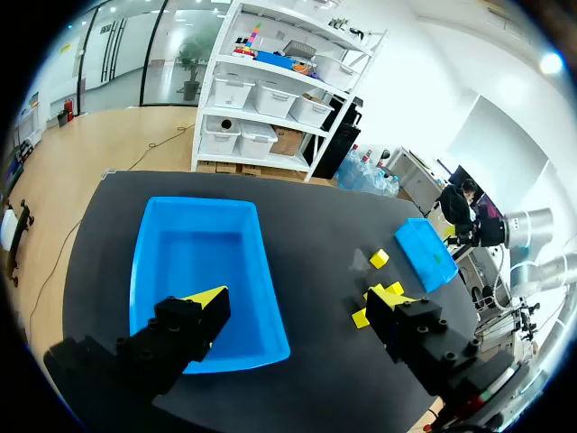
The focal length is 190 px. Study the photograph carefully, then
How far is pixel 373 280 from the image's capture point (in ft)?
1.262

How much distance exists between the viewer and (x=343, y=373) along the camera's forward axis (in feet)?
0.731

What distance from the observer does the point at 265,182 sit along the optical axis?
0.456m

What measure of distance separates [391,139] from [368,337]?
281.1 cm

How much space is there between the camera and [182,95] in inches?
74.00

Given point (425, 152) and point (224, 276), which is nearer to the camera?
point (224, 276)

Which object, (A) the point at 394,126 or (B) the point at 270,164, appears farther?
(A) the point at 394,126

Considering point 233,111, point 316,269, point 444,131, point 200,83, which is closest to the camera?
point 316,269

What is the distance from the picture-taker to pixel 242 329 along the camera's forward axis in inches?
8.76

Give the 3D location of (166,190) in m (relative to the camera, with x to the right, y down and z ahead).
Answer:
(-0.266, -0.061, 0.317)

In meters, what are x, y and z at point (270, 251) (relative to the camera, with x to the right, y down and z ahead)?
(-0.048, 0.054, 0.332)

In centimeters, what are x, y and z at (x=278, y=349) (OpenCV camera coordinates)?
(-2.2, 14.5, 17.7)

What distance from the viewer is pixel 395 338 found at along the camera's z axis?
0.066 m

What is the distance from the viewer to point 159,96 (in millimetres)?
1732

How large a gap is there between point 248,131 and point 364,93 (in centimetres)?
147.7

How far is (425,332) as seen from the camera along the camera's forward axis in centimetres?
5.2

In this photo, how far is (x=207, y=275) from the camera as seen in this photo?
25.3 centimetres

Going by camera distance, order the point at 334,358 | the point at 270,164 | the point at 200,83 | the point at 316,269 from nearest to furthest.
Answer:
1. the point at 334,358
2. the point at 316,269
3. the point at 270,164
4. the point at 200,83

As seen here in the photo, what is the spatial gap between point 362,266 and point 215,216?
1.048 ft

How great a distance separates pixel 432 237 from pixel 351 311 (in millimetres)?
461

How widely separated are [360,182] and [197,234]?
178.8 cm

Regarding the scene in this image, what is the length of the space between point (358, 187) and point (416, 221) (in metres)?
1.382

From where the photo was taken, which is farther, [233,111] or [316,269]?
[233,111]
